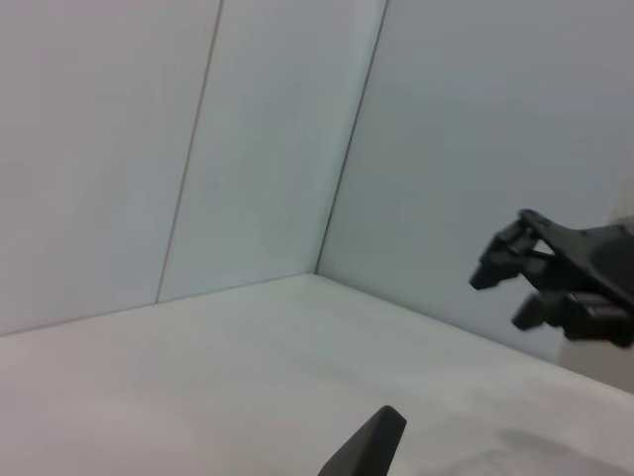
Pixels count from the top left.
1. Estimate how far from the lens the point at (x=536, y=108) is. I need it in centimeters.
85.8
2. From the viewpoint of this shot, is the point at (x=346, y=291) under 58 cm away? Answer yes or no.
no
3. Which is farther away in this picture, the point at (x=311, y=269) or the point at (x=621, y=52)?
point at (x=311, y=269)
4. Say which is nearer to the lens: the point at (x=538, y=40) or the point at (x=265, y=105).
point at (x=265, y=105)
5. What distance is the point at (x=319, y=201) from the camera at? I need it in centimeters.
94.9
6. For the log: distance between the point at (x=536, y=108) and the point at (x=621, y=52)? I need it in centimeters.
12.5
